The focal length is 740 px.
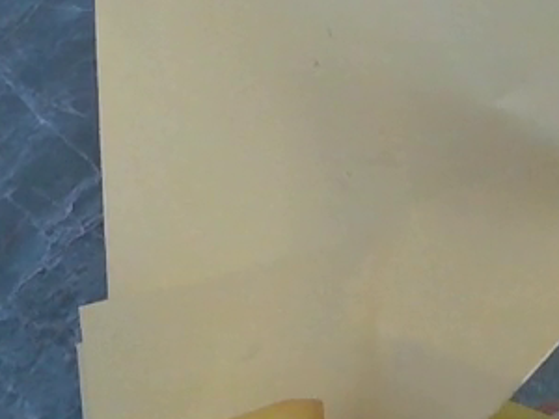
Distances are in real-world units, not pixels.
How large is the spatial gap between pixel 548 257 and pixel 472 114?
0.03 meters

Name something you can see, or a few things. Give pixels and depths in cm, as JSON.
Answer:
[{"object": "paper", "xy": [341, 49], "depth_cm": 14.3}]

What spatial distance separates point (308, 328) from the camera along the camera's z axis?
127 millimetres

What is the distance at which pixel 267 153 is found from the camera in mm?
139

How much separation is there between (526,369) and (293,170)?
0.177 ft

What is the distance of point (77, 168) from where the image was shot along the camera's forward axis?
14.7cm

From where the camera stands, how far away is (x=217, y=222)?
13.7 centimetres

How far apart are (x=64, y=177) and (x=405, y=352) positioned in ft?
0.24

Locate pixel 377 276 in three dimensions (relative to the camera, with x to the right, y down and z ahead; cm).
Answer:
(1.7, 1.2, 12.8)

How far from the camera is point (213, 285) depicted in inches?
5.23

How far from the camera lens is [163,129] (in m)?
0.14

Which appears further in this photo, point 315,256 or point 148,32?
point 148,32

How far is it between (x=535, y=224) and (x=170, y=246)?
0.07m

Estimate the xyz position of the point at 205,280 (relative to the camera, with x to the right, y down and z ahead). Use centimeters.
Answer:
(-1.3, 1.2, 13.3)

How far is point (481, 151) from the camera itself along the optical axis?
13.2 cm

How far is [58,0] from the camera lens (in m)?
0.16

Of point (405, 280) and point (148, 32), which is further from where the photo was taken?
point (148, 32)
